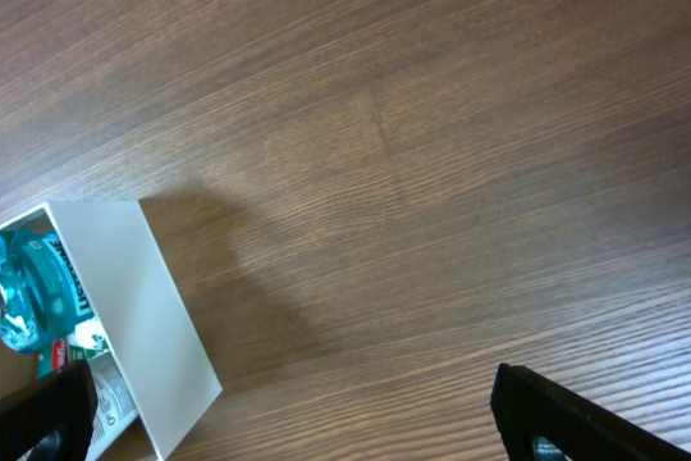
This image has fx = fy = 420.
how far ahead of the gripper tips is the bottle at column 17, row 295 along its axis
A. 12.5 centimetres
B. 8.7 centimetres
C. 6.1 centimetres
A
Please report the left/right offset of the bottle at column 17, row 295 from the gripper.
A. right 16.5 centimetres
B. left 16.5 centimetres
B
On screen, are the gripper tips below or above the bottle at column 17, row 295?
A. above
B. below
B
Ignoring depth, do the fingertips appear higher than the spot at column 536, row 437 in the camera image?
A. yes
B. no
A
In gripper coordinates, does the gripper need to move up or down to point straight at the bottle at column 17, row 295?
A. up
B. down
B
